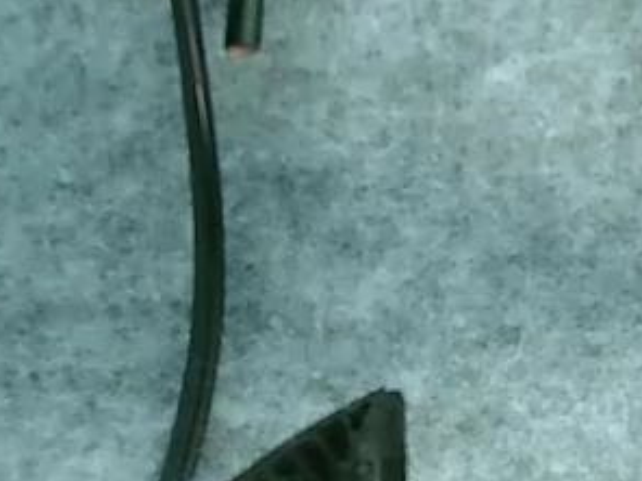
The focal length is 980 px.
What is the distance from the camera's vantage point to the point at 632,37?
12.8 cm

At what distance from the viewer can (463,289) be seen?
5.36 inches

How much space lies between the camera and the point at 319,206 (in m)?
0.137

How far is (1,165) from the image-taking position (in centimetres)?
14.1

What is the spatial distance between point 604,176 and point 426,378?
0.038m

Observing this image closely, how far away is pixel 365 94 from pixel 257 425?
4.9 centimetres

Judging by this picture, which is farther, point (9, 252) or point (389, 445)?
point (9, 252)

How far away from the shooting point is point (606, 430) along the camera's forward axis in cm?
13.7

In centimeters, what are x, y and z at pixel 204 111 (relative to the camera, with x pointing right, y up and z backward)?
(-1.4, 1.6, -12.7)

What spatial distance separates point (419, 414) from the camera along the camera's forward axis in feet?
0.458

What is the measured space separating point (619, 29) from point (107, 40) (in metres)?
0.069

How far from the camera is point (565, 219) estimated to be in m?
0.133

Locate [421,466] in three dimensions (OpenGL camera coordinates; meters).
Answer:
(0.014, -0.033, -0.141)

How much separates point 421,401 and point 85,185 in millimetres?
55

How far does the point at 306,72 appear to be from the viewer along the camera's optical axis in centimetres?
13.4
